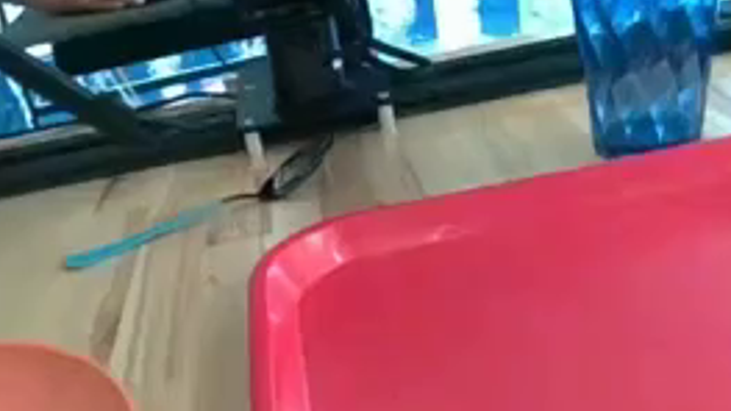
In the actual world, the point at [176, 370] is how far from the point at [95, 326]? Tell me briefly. Around 8.3 centimetres.
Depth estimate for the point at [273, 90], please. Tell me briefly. Roughly 75.0 centimetres from the viewpoint.
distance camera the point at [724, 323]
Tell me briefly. 39.4 centimetres from the camera.
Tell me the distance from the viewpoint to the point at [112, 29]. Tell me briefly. About 105.5 centimetres from the camera.
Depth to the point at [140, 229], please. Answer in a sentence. The depth is 61.6 centimetres.
